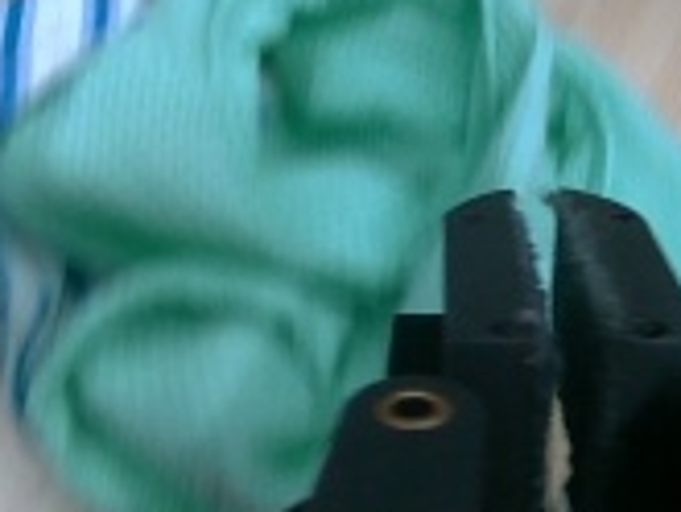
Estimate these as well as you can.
Along the camera's viewing axis, pixel <138, 410> is 6 in out.
The distance between the lens and pixel <447, 68> is 6 in.
As the crow flies, pixel <290, 402> to pixel <629, 282> is 3 in.
Measured from the camera, pixel <480, 435> is 3 in away.
The range from the camera to pixel <290, 402> is 6 in.
The distance from the camera to pixel <105, 348> comes out to 6 in.
Relative to the camera, pixel <629, 282> sits at a depth of 3 in.
